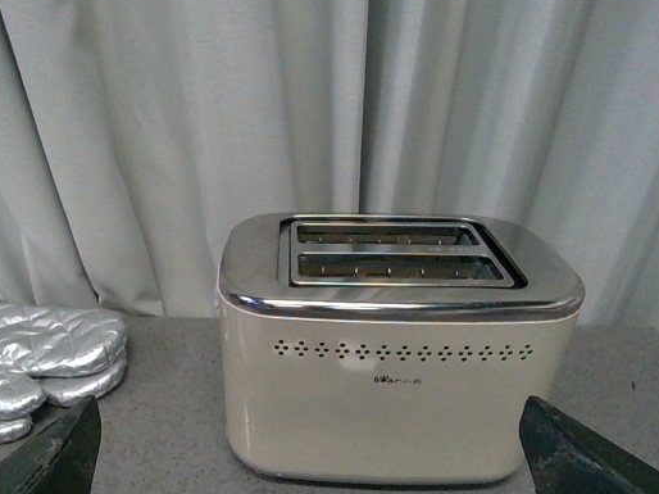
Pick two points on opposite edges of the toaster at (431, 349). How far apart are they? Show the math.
Physical size ≈ 22.9 cm
Endpoints: (222, 346), (563, 352)
Size in pixels = sqrt((563 - 222)^2 + (352 - 346)^2) = 341 px
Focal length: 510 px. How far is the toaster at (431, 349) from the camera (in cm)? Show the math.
Distance = focal length * physical size / size in pixels = 510 * 22.9 / 341 = 34.2 cm
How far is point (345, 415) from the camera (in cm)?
36.2
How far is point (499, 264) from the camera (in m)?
0.356
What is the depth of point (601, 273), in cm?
57.2
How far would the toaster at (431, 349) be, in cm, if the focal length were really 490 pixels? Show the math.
Distance = focal length * physical size / size in pixels = 490 * 22.9 / 341 = 32.9 cm
